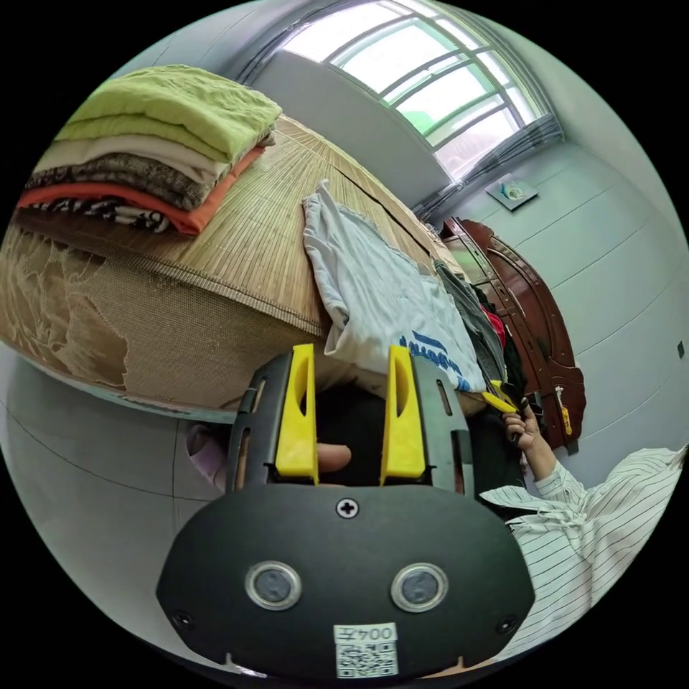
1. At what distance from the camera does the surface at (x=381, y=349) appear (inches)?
11.1
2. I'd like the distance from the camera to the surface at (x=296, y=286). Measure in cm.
25.1
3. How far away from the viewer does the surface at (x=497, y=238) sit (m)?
1.918
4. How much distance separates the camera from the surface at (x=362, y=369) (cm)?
28.9
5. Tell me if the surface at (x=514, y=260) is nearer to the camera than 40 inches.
no
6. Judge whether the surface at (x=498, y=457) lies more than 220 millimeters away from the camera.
yes
